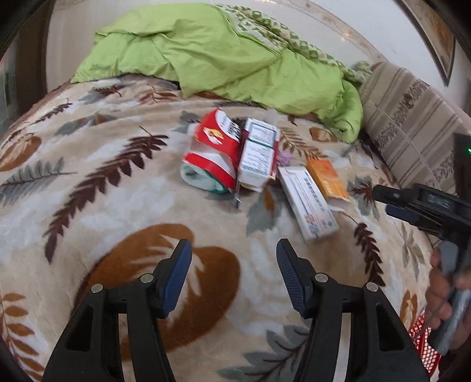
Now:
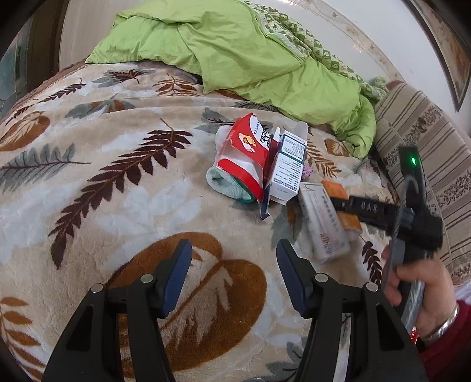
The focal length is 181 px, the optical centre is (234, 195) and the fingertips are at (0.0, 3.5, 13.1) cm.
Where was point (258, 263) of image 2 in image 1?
[232, 250]
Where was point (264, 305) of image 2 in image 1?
[238, 291]
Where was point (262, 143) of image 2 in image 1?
[230, 134]
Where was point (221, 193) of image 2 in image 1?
[195, 186]
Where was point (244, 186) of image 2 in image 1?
[214, 176]
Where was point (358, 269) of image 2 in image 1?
[350, 251]
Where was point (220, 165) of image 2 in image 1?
[188, 159]
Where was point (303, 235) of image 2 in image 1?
[284, 219]
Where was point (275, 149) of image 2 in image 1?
[245, 139]
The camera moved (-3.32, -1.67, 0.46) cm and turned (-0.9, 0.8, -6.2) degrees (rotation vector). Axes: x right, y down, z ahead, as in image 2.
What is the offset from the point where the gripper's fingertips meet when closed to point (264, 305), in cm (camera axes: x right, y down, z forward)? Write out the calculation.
In image 1: (238, 291)
Lens distortion: too large to triangulate
Estimated depth ≈ 13.6 cm
Right of the camera ≈ 2.6 cm
Down from the camera ≈ 9.6 cm
From the fingertips = (right, down, depth) − fingertips = (2.6, 9.6, 13.6) − (0.0, 3.5, 13.1) = (2.6, 6.1, 0.5) cm
Would closing now pinch that exact spot? no
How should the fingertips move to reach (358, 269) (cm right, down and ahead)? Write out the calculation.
In image 1: (350, 251)
Lens distortion: too large to triangulate
Estimated depth ≈ 20.1 cm
Right of the camera ≈ 18.0 cm
Down from the camera ≈ 10.7 cm
From the fingertips = (right, down, depth) − fingertips = (18.0, 10.7, 20.1) − (0.0, 3.5, 13.1) = (18.0, 7.2, 7.0) cm
Would closing now pinch that exact spot? no
